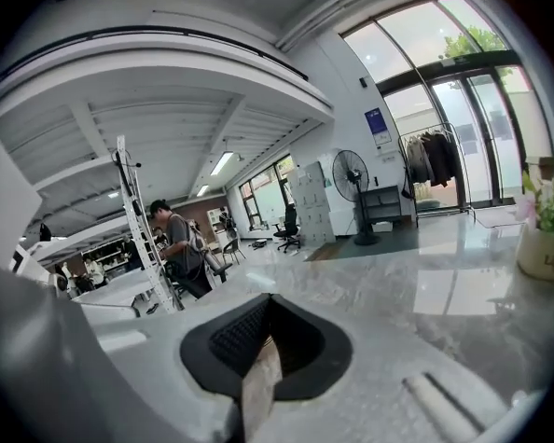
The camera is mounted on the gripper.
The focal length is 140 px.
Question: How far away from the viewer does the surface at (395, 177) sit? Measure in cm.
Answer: 210.5 centimeters

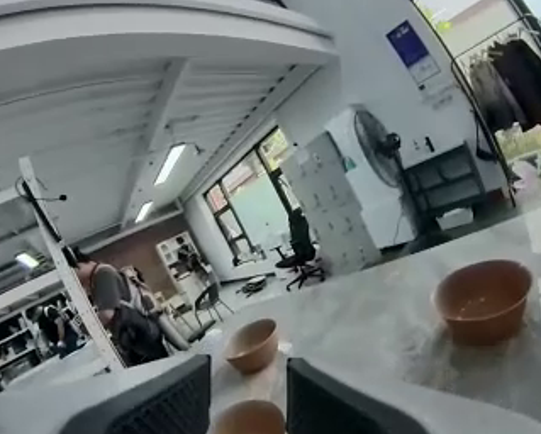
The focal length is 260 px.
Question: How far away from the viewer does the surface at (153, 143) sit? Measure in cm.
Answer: 301.5 centimeters

